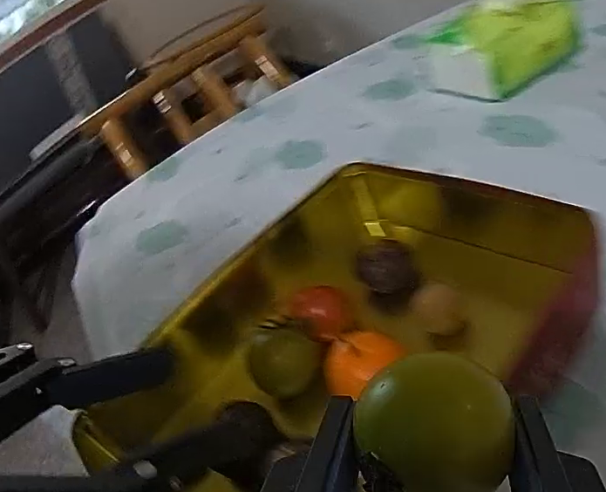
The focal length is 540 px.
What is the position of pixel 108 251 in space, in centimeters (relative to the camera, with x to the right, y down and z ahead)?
(-19.4, 0.4, 50.9)

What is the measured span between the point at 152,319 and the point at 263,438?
182 millimetres

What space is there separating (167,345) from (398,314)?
0.420 ft

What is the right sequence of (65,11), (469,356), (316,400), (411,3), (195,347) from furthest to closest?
(65,11)
(411,3)
(195,347)
(316,400)
(469,356)

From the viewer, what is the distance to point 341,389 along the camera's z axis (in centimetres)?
23.4

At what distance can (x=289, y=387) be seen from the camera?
264mm

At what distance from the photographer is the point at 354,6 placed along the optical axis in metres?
1.769

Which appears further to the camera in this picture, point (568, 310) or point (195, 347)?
point (195, 347)

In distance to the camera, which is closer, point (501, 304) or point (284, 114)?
point (501, 304)

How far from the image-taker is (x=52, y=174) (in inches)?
79.41

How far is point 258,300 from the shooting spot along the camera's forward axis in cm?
32.2

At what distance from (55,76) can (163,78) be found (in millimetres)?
1752

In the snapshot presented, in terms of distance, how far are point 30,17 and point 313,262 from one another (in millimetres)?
2823

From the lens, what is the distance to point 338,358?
23.6 cm

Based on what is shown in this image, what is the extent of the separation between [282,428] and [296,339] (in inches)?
1.79

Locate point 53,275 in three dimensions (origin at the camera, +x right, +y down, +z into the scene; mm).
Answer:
(-1092, 108, 2149)

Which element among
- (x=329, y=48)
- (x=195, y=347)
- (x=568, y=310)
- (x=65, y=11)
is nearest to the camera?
(x=568, y=310)

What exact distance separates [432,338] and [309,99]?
405 mm

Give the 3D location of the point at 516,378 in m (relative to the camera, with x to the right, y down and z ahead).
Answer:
(0.076, 0.048, 0.180)

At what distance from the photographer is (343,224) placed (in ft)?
1.142

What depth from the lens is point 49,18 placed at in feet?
7.754

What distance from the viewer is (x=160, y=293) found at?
411mm

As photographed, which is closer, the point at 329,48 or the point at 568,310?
the point at 568,310
